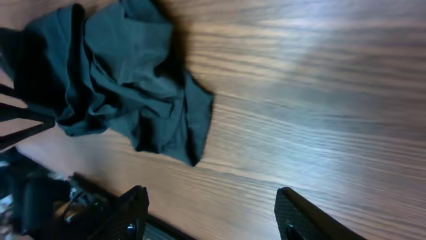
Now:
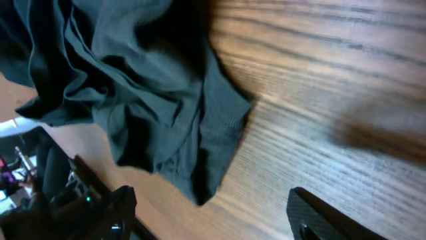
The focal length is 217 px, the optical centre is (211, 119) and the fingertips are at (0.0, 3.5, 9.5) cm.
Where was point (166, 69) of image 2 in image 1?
[165, 85]
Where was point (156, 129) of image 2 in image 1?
[157, 123]
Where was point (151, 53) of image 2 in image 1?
[159, 78]
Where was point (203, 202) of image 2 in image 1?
[194, 164]
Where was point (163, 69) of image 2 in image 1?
[162, 85]
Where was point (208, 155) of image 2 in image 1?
[193, 132]
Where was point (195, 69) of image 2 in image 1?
[179, 83]
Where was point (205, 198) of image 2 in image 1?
[195, 161]
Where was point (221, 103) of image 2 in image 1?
[197, 99]
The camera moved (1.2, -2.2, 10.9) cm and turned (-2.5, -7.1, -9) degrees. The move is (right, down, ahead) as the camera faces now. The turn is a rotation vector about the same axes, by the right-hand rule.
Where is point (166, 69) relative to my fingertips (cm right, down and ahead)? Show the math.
Same point in image 1: (165, 85)
Lens distortion: small
Corrected for the turn = (165, 85) rotated by (2.5, 7.1, 9) degrees = (199, 71)
Disparity in x = 199 - 166 = 33 px
Pixels from centre = 199 - 211 = -12 px
Depth = (focal length × move right - pixels from centre × move ahead) / disparity = (217 × 1.2 - (-12) × 10.9) / 33 = (260.4 - (-130.8)) / 33 = 391.2 / 33 = 11.9 cm
Right of the camera = (x - centre x) × depth / focal length = (166 - 211) × 11.9 / 217 = -2.5 cm
Down from the camera = (y - centre y) × depth / focal length = (69 - 119) × 11.9 / 217 = -2.7 cm
From the fingertips = (right, down, depth) - fingertips = (-2.5, -2.7, 11.9) - (0.0, 3.5, 9.5) = (-2.5, -6.2, 2.4) cm
Between the fingers? no
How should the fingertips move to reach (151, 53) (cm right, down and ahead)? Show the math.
Same point in image 1: (159, 78)
Lens distortion: small
Corrected for the turn = (159, 78) rotated by (2.5, 7.1, 9) degrees = (194, 64)
Disparity in x = 194 - 151 = 43 px
Pixels from centre = 194 - 211 = -17 px
Depth = (focal length × move right - pixels from centre × move ahead) / disparity = (217 × 1.2 - (-17) × 10.9) / 43 = (260.4 - (-185.3)) / 43 = 445.7 / 43 = 10.4 cm
Right of the camera = (x - centre x) × depth / focal length = (151 - 211) × 10.4 / 217 = -2.9 cm
Down from the camera = (y - centre y) × depth / focal length = (53 - 119) × 10.4 / 217 = -3.2 cm
From the fingertips = (right, down, depth) - fingertips = (-2.9, -3.2, 10.4) - (0.0, 3.5, 9.5) = (-2.9, -6.7, 0.9) cm
Between the fingers? no
